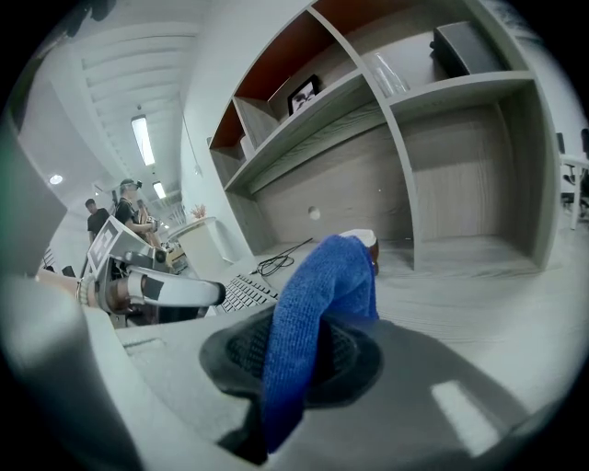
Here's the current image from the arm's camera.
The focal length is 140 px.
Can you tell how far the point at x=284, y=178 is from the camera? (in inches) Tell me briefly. The depth of the point at x=284, y=178 is 19.5 inches.
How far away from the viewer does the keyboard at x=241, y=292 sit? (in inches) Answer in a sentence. The keyboard at x=241, y=292 has a depth from the camera of 12.4 inches.
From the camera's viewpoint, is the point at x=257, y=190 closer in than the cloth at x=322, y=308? No.
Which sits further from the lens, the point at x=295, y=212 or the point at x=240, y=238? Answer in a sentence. Comparing the point at x=240, y=238 with the point at x=295, y=212, the object at greater depth is the point at x=240, y=238.
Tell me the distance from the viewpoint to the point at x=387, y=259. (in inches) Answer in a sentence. From the look of it, the point at x=387, y=259 is 10.5 inches from the camera.
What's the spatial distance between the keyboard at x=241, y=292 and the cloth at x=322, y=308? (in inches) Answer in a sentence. The keyboard at x=241, y=292 and the cloth at x=322, y=308 are 11.7 inches apart.
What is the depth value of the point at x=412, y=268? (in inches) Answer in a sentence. In camera coordinates, the point at x=412, y=268 has a depth of 8.3 inches.
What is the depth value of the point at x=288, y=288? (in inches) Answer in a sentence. The estimated depth of the point at x=288, y=288 from the camera is 3.3 inches.
